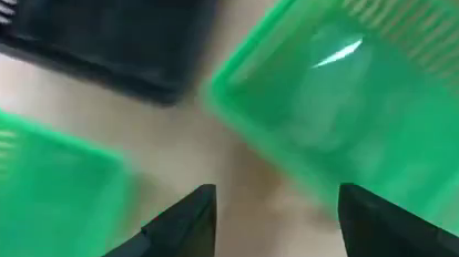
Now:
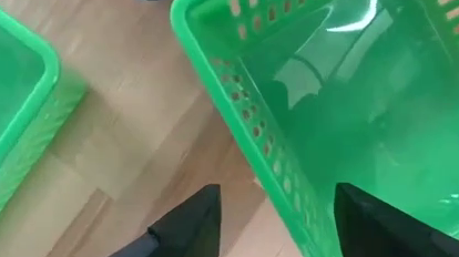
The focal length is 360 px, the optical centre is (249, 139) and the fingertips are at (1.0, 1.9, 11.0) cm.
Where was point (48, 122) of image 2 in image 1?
[120, 205]
